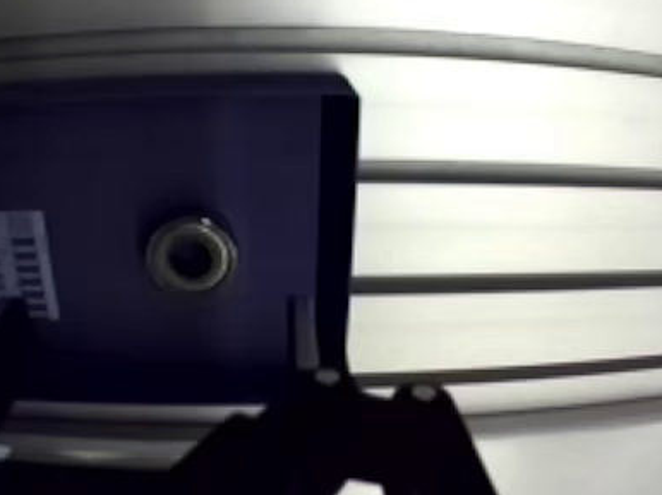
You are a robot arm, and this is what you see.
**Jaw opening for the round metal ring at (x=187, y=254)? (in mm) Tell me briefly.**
Approximately 34 mm.

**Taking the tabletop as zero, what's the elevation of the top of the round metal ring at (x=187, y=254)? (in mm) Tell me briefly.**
It reaches 19 mm.

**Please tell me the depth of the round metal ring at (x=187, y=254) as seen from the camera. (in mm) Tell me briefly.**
Estimated at 250 mm.

